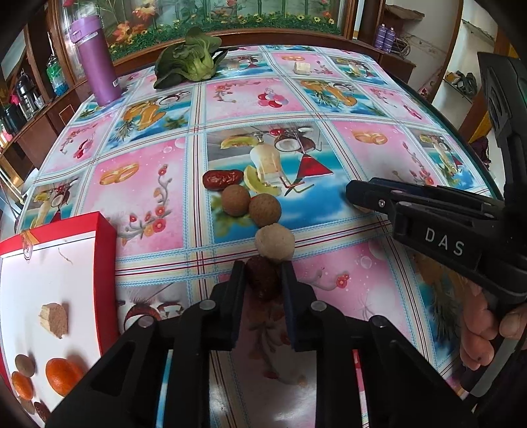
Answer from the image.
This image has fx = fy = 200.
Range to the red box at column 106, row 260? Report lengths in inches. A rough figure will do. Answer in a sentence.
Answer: The camera sees the red box at column 106, row 260 at a depth of 4 in.
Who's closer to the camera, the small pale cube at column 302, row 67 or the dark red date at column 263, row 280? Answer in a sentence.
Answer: Between the small pale cube at column 302, row 67 and the dark red date at column 263, row 280, the one that comes first in depth is the dark red date.
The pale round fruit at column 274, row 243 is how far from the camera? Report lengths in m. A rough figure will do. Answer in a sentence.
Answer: From the viewpoint of this photo, the pale round fruit at column 274, row 243 is 0.12 m away.
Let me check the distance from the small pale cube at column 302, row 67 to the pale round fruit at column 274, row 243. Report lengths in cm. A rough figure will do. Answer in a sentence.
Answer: A string stretched from the small pale cube at column 302, row 67 to the pale round fruit at column 274, row 243 would measure 34 cm.
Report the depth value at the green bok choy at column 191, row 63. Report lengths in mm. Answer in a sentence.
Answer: The distance from the camera to the green bok choy at column 191, row 63 is 244 mm.
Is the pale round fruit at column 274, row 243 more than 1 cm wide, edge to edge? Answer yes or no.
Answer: Yes
